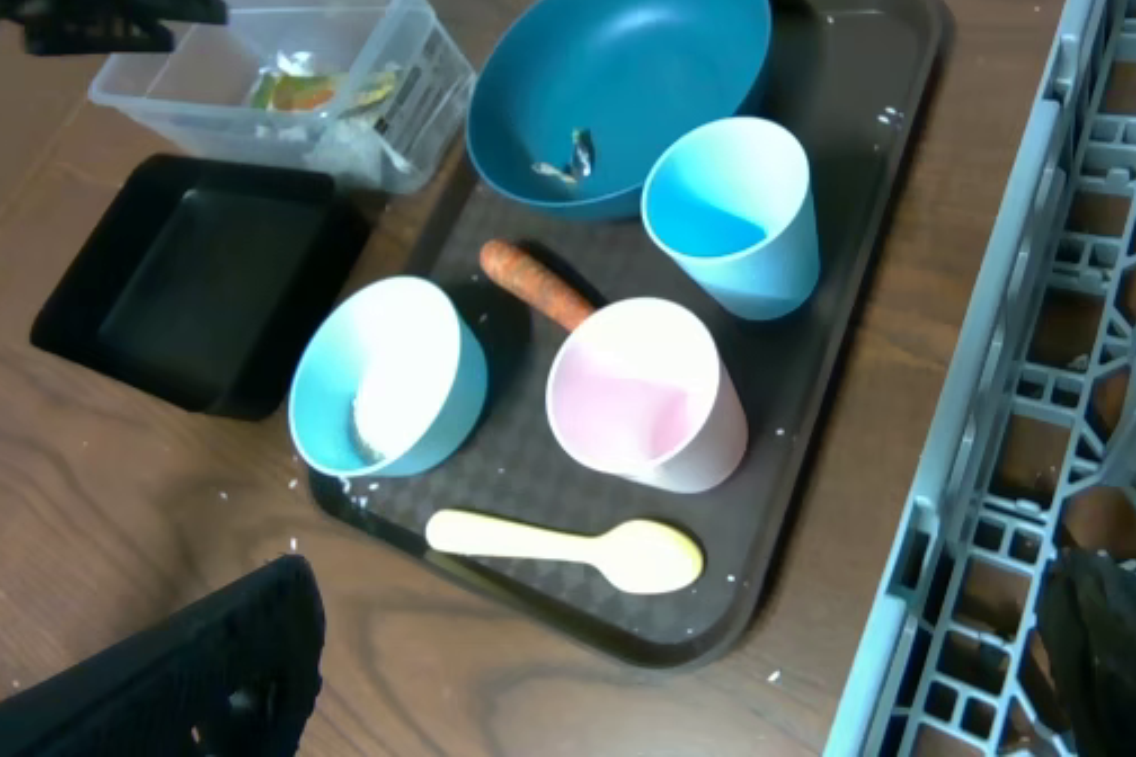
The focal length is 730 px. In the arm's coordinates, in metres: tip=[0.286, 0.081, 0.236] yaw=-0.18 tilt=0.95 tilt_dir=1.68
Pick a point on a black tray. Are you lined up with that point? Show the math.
Black tray: at (862, 25)
Spot straight below the gripper: (851, 674)
Error right in the picture ≈ 0.029 m
Error up in the picture ≈ 0.363 m
Picture right, in the arm's axes = (cos(yaw), sin(yaw)) = (cos(-0.18), sin(-0.18)) = (0.984, -0.179)
Picture up, in the arm's axes = (-sin(yaw), cos(yaw)) = (0.179, 0.984)
Move = error right · picture right + error up · picture up = 0.029 · (0.984, -0.179) + 0.363 · (0.179, 0.984) = (0.094, 0.352) m
New position = tip + move = (0.286, 0.081) + (0.094, 0.352) = (0.380, 0.433) m
Length of the move = √(0.094² + 0.352²) = 0.364 m
Lined up (within 0.02 m)? 0.364 ≥ 0.02, so no
